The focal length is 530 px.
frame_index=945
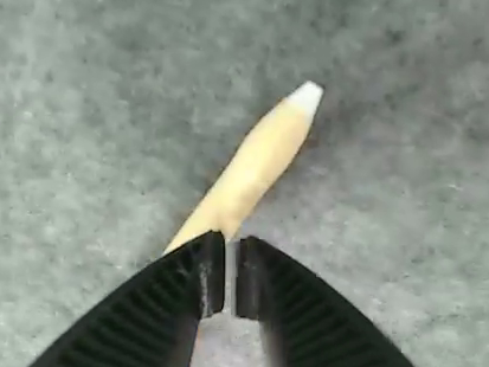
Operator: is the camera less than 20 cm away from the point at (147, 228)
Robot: yes
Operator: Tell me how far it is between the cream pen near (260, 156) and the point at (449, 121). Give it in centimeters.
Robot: 4.4 cm
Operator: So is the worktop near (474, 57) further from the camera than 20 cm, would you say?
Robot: no
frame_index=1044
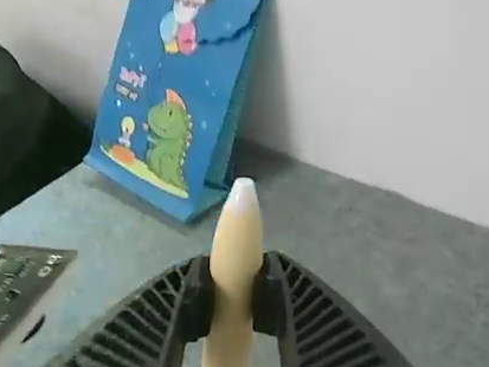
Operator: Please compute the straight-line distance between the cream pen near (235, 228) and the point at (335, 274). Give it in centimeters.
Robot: 38.5 cm
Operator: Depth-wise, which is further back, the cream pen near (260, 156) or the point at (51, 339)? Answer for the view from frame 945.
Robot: the point at (51, 339)
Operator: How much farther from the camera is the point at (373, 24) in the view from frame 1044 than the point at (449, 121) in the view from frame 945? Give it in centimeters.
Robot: 39.7 cm
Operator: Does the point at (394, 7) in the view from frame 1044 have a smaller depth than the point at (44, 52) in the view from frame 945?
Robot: no
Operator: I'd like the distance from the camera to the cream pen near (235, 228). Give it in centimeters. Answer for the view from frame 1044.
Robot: 12.1 cm
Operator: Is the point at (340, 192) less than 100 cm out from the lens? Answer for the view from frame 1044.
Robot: yes
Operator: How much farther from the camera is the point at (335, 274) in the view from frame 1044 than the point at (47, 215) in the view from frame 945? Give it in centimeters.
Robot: 34.8 cm
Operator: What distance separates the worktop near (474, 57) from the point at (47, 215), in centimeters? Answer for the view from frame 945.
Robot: 11.0 cm
